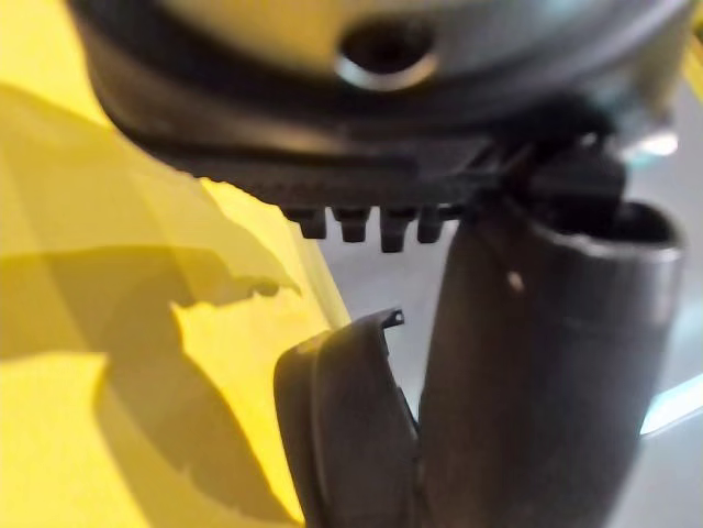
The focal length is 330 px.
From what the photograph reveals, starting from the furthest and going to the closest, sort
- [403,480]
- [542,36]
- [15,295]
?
[403,480], [15,295], [542,36]

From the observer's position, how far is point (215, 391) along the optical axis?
0.106 m

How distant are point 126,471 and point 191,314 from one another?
0.213 ft

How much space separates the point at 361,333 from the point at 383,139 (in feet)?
0.269

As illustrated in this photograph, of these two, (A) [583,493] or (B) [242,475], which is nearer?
(A) [583,493]

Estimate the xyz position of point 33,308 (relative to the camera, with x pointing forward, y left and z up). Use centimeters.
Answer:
(7.3, 7.5, -0.6)

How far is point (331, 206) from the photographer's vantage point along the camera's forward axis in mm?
75

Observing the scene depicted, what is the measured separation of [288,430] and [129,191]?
0.096 metres

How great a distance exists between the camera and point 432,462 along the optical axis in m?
0.071

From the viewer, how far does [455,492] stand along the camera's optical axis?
66mm

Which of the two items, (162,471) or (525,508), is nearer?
(525,508)

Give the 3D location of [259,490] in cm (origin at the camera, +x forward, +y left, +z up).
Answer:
(10.1, 3.3, -6.4)

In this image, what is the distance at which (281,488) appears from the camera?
0.348ft

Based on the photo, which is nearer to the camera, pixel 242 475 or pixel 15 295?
pixel 15 295

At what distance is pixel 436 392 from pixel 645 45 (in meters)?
0.060

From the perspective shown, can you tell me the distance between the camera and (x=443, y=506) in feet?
0.230

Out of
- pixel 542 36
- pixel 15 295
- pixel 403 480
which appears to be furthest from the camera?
pixel 403 480

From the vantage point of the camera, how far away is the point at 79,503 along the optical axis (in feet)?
0.154

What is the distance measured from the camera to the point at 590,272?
0.137ft

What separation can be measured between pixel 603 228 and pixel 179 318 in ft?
0.372

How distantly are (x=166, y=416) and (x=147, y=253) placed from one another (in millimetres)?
51

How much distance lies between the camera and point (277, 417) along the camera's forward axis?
0.378 ft

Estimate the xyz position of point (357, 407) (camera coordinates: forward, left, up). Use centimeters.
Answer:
(10.8, 0.3, -4.1)
